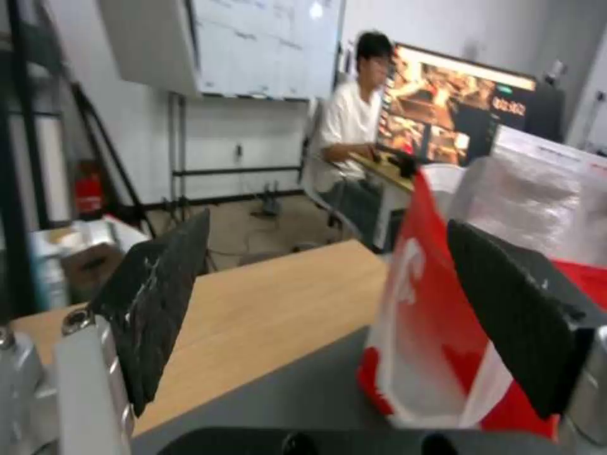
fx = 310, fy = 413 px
i need the depth for point (414, 137)
5 ft
Point (165, 186) vs point (349, 153): is the first one nearer the camera? Reply YES or NO.
NO
Compute the norm of the vector from point (561, 356) to point (414, 137).
5 ft
Measure the straight-line distance from point (165, 186) to point (389, 160).
6 ft
How far is it from point (411, 308) over to point (594, 189)?
1 ft
